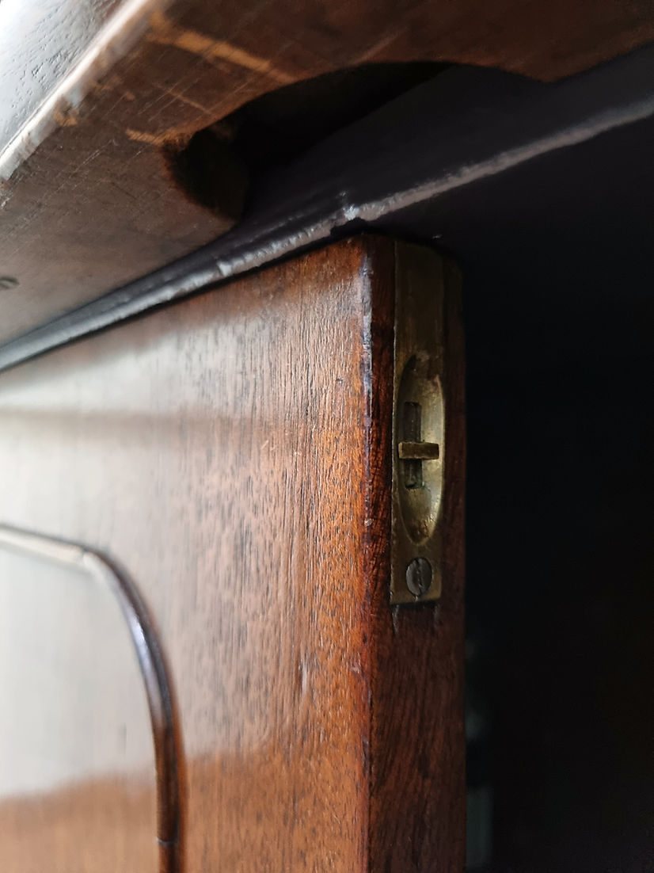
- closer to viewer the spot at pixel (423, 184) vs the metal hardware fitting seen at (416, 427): spot at pixel (423, 184)
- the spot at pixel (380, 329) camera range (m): 0.184
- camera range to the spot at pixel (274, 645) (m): 0.201
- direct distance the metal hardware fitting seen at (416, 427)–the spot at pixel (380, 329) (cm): 2.3
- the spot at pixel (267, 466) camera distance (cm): 20.6
